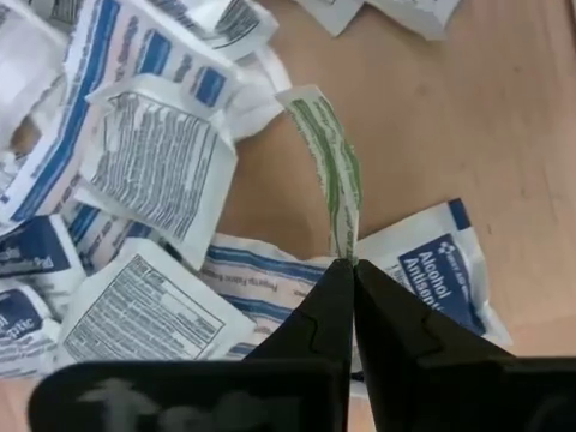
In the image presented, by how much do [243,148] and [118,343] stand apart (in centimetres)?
7.3

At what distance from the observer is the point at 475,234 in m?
0.115

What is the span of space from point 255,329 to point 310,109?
0.071 meters

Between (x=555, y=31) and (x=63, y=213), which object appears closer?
(x=555, y=31)

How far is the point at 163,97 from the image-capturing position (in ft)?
0.355

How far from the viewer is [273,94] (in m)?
0.119

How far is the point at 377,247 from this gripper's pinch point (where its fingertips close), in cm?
1.6

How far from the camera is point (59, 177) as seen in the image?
130mm

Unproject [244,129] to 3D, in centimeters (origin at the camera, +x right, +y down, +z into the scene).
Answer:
(-1.3, -2.7, 12.1)

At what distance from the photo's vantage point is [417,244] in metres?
0.116

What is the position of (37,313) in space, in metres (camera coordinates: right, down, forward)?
(-0.078, 0.031, 0.130)

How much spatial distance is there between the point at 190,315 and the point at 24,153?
7.7 cm

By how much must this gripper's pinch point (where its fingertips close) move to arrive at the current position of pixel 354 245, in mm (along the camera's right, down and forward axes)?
(-1, -10, 9)

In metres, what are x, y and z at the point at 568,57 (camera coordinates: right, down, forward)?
(0.081, -0.046, 0.105)

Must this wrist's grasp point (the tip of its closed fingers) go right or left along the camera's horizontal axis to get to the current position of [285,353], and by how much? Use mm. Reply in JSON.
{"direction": "left", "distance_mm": 21}

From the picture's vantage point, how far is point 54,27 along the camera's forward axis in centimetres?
12.3

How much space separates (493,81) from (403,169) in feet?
0.120

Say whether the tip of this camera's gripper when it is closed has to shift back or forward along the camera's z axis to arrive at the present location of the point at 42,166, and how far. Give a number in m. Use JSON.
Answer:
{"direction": "forward", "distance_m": 0.024}

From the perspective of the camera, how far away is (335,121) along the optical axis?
0.119m

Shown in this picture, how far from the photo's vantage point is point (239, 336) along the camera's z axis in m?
0.127

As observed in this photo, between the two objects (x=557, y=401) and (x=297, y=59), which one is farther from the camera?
(x=297, y=59)

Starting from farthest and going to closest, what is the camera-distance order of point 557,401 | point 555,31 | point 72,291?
1. point 72,291
2. point 555,31
3. point 557,401

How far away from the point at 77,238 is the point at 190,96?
0.197ft

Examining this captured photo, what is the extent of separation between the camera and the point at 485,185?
0.114 meters

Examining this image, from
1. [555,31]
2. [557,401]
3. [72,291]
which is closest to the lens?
[557,401]

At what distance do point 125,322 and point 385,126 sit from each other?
101 mm
